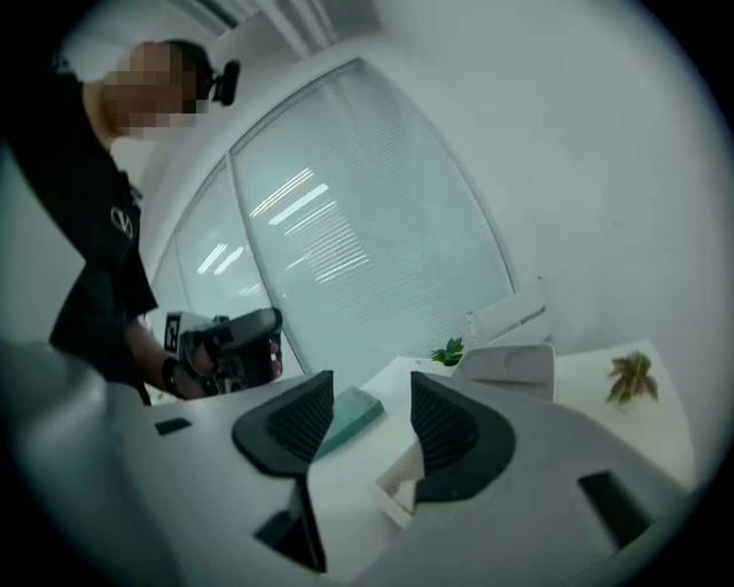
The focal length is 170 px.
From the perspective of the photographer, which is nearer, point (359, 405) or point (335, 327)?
point (359, 405)

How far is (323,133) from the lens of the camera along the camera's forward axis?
68.9 cm

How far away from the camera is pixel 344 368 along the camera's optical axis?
0.824 metres

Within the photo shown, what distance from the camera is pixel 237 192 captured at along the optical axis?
85.3 cm

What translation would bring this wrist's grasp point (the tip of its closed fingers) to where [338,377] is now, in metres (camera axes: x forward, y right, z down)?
(0.736, -0.147, 0.399)

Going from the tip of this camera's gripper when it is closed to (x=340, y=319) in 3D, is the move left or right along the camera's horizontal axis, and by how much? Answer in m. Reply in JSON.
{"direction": "left", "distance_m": 0.124}

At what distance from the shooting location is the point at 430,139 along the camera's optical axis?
0.574 metres

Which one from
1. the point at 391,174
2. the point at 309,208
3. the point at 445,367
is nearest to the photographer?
the point at 445,367

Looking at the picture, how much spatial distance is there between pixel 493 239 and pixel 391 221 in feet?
1.353

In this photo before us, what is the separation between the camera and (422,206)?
2.089 ft

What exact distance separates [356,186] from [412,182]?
0.794 ft

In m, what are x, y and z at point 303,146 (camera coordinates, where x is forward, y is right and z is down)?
(0.722, -0.343, -0.768)

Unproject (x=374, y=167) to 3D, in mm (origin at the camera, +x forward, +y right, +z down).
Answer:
(660, 26, -539)

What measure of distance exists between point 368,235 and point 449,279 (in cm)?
37.3

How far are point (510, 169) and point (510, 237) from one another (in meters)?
0.294

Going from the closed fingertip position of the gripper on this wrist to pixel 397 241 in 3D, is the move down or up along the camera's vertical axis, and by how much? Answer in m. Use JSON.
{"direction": "up", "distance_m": 0.257}

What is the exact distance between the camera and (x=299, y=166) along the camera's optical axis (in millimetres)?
740

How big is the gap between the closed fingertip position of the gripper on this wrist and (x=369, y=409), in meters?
0.390

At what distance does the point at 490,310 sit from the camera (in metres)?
0.570

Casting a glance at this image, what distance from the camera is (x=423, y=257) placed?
66.3cm

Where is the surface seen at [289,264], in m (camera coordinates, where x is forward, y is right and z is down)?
(0.820, -0.396, -0.137)

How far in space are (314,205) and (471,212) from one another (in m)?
0.684

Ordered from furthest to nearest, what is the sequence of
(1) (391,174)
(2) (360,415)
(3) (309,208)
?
(3) (309,208)
(1) (391,174)
(2) (360,415)

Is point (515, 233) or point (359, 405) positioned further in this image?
point (515, 233)

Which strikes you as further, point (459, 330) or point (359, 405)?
point (459, 330)

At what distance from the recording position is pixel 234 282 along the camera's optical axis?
94.6 centimetres

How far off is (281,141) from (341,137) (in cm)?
39.3
